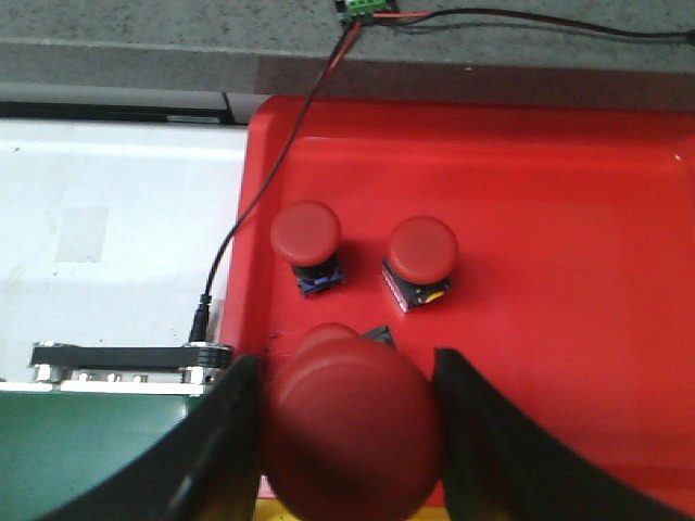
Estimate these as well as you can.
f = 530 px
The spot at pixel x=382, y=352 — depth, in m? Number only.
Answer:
0.11
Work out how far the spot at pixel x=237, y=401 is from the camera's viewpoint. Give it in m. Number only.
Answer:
0.09
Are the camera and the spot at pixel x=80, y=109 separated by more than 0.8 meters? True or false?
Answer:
false
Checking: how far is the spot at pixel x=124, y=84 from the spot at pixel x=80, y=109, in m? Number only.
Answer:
0.08
